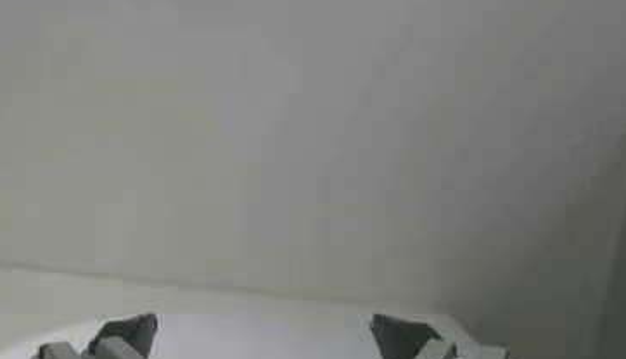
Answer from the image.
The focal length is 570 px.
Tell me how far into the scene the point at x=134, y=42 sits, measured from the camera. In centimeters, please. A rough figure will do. Approximately 64 centimeters.
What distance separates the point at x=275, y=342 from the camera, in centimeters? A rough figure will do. Approximately 53 centimeters.
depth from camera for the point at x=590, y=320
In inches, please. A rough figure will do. Approximately 30 inches.
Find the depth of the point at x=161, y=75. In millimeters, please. Approximately 649 millimeters.
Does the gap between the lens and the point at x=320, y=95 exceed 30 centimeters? Yes.
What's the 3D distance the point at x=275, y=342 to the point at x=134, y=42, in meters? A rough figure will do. Approximately 0.37 meters.
